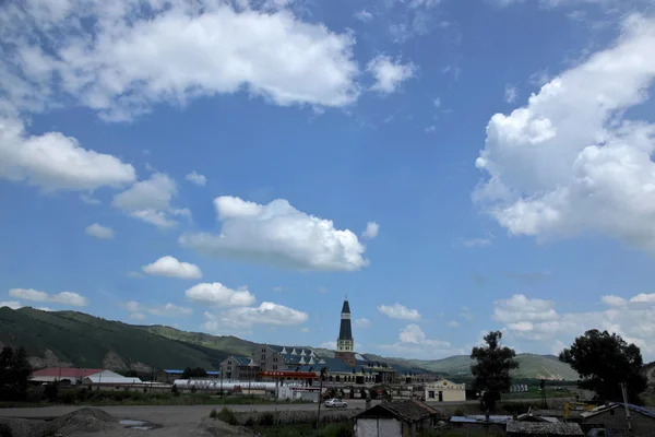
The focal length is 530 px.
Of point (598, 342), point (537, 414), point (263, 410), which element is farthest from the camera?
point (598, 342)

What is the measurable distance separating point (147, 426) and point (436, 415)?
2423 cm

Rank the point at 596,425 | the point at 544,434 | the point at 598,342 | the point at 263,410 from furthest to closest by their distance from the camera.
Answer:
the point at 598,342, the point at 263,410, the point at 596,425, the point at 544,434

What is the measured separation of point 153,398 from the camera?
230 ft

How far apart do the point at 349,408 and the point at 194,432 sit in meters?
34.3

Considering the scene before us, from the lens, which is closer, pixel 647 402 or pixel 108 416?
pixel 108 416

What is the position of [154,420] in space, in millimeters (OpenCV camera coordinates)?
(-14473, 16847, 44344)

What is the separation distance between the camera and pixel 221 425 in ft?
129

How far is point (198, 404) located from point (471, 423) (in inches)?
1399

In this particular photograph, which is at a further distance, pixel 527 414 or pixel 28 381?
pixel 28 381

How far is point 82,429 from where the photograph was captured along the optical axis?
3541 centimetres

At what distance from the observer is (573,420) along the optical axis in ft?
139

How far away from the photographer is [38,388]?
78125mm

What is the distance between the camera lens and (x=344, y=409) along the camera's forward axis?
63.6 m

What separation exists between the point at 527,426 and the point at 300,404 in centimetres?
4250

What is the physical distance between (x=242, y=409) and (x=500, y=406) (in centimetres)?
4015

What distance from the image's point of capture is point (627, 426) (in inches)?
1531

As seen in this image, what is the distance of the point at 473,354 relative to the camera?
7675 cm

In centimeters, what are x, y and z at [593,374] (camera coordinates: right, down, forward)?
(3745, 2192, 7469)

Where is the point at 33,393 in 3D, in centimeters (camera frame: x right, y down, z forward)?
(-3791, 2258, 6831)

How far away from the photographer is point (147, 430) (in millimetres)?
37219

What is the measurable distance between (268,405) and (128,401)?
56.1ft
